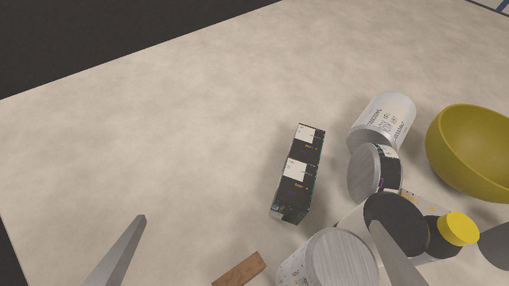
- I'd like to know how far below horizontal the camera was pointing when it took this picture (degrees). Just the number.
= 54
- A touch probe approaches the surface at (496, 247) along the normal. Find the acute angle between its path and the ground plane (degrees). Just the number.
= 3
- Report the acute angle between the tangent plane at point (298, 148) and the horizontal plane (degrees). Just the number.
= 0
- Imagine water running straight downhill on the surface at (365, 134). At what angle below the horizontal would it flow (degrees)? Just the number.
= 90
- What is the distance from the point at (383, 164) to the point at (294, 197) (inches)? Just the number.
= 4.5
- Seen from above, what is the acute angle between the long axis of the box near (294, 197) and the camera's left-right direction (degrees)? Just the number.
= 71
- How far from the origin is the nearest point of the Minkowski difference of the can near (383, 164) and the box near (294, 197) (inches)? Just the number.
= 1.9
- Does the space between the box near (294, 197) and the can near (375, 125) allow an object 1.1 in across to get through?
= yes
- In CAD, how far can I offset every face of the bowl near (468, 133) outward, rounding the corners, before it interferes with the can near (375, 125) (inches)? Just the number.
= 0.9
